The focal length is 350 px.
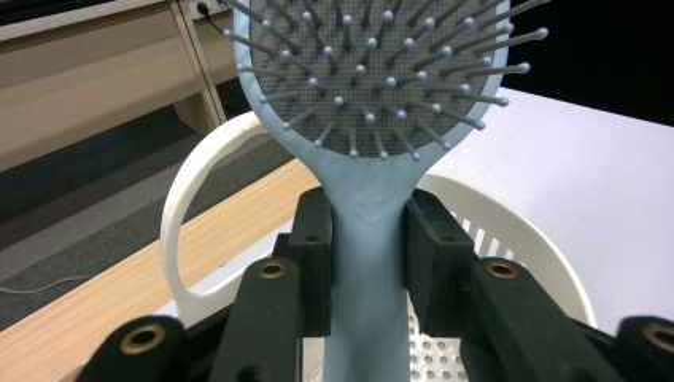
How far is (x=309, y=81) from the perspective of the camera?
0.081m

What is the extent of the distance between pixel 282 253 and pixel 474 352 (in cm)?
4.8

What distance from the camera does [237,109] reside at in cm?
193.5

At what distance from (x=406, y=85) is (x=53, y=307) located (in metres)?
0.347

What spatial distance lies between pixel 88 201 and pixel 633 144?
1.799 metres

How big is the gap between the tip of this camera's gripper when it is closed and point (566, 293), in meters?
0.078

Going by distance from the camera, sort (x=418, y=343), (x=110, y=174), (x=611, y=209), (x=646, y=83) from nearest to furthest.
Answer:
(x=418, y=343)
(x=611, y=209)
(x=646, y=83)
(x=110, y=174)

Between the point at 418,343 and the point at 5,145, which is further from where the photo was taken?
the point at 5,145

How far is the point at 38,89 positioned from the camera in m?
1.116

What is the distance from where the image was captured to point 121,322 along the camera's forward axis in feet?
0.878

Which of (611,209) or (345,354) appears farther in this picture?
(611,209)

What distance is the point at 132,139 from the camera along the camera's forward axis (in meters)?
1.882

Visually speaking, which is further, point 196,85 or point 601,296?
point 196,85

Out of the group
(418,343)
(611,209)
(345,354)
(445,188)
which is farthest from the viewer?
(611,209)

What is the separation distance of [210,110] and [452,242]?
159.9cm

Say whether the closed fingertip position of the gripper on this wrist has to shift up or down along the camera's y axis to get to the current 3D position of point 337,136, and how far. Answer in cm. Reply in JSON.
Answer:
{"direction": "up", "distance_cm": 2.1}

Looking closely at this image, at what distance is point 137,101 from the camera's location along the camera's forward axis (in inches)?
52.34

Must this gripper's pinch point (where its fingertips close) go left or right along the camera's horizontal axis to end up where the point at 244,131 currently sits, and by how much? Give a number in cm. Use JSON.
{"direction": "left", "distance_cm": 3.8}

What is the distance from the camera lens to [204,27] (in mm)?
1356

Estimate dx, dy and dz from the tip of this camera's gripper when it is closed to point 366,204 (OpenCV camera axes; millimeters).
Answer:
(-2, -4, -22)

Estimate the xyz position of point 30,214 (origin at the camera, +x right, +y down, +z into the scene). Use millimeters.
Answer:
(-1304, 94, 1456)

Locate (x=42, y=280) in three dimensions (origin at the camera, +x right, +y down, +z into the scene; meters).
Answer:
(-1.009, 0.304, 1.169)

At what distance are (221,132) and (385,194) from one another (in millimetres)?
56

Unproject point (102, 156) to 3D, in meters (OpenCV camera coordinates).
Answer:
(-1.216, -0.182, 1.773)

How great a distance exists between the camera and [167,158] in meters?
1.695

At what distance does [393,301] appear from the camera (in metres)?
0.096

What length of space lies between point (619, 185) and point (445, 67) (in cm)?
30.1
